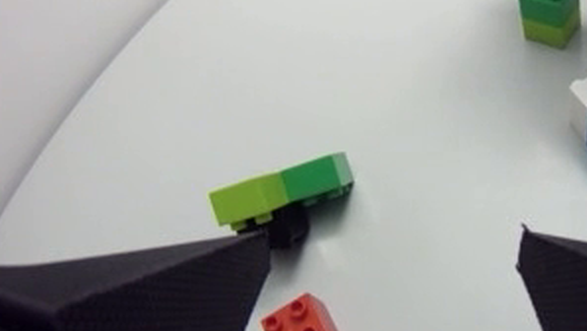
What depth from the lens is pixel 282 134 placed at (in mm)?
330

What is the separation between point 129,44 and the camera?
1.973 ft

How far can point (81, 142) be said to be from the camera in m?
0.495

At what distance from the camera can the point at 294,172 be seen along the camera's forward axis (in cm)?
25.4

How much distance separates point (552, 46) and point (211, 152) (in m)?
0.269

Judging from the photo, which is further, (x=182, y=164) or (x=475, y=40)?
(x=182, y=164)

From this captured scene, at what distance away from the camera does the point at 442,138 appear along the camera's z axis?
0.852 ft

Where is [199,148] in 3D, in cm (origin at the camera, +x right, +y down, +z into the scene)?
(-7.9, -1.3, 37.0)

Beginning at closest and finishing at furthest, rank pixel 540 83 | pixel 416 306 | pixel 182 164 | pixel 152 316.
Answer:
pixel 152 316 < pixel 416 306 < pixel 540 83 < pixel 182 164

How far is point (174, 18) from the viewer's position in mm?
571

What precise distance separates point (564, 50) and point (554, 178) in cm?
10.2

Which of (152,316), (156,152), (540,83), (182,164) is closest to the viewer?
(152,316)

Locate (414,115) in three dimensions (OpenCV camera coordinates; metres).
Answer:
(0.078, -0.032, 0.280)

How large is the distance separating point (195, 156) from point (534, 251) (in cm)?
30.7

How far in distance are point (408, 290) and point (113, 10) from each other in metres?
0.575

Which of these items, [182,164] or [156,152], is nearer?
[182,164]

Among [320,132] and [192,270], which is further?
[320,132]

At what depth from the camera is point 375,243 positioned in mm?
243

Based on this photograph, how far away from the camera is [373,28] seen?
1.161ft

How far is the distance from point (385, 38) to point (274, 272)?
0.654 ft

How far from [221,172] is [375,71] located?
138 millimetres

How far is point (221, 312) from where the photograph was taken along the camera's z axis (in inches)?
3.50

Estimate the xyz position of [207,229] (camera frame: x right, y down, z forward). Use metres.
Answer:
(-0.062, 0.045, 0.312)
